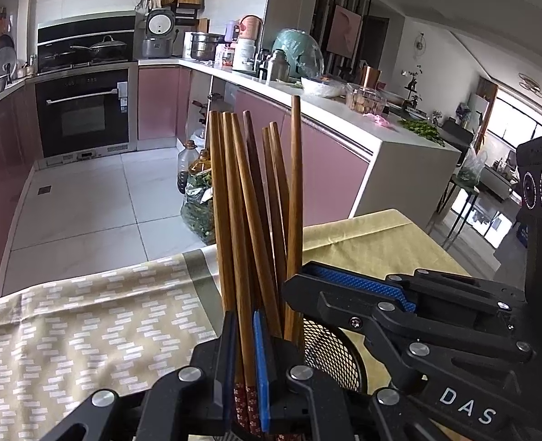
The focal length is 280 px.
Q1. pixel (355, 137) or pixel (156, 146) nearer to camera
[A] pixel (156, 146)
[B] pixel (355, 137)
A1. [B] pixel (355, 137)

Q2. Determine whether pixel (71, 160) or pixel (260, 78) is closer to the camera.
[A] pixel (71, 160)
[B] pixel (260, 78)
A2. [B] pixel (260, 78)

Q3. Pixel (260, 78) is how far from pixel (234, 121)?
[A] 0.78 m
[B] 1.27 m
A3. [B] 1.27 m

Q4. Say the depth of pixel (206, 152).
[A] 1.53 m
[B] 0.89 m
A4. [A] 1.53 m

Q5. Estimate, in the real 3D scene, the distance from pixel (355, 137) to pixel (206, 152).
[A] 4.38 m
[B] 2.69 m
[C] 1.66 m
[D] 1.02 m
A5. [D] 1.02 m

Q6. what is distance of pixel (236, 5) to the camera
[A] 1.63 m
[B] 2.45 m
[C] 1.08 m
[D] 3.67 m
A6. [A] 1.63 m

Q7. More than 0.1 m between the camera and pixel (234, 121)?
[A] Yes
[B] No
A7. [A] Yes

